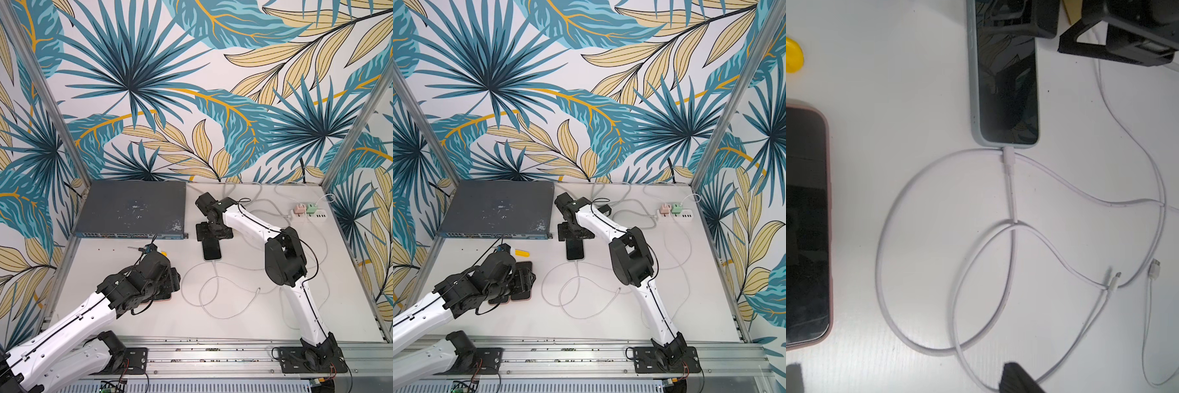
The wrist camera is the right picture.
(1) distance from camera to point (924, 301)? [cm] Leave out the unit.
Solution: 23
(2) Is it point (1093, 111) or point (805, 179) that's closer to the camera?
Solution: point (805, 179)
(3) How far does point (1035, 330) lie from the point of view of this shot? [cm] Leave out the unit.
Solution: 30
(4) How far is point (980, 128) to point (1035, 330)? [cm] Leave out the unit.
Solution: 19
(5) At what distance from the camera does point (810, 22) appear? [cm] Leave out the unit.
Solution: 19
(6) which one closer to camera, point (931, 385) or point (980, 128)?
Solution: point (931, 385)
